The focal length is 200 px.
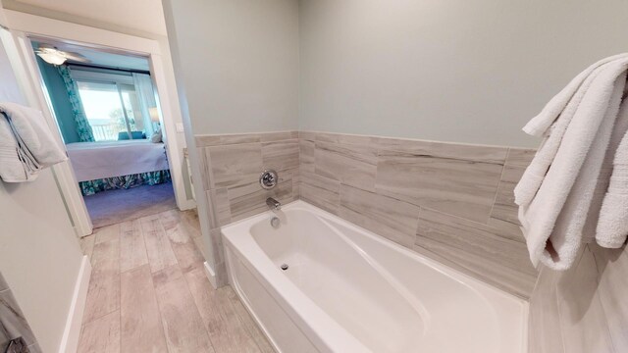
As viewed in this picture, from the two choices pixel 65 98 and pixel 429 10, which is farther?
pixel 65 98

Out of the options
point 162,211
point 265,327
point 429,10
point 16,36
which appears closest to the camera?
point 429,10

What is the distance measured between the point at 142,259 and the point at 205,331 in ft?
3.55

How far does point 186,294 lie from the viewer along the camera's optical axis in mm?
1411

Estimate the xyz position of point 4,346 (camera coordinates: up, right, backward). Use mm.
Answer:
(-647, -1176, -747)

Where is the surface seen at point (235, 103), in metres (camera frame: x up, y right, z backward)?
(0.49, -0.52, -1.31)

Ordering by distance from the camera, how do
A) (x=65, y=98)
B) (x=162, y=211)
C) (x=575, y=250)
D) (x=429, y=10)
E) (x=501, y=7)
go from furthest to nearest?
(x=65, y=98) > (x=162, y=211) > (x=429, y=10) > (x=501, y=7) > (x=575, y=250)

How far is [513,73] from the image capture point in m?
0.75

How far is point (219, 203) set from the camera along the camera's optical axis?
1356 millimetres

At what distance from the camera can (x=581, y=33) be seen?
0.63 metres

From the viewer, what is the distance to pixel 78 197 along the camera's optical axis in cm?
201

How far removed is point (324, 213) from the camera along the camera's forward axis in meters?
1.65

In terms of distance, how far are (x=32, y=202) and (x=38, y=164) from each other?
245 millimetres

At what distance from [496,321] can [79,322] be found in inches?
86.6

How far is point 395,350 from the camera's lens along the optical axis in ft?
3.25

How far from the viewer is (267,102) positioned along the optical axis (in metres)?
1.47

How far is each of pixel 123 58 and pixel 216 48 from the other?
4.46 meters

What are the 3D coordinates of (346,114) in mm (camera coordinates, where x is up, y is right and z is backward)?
(426, 225, -1343)

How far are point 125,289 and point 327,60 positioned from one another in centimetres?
222

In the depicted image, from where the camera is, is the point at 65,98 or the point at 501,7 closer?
the point at 501,7

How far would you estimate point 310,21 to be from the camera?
56.4 inches

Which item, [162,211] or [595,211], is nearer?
[595,211]

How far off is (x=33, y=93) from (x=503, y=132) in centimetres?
337
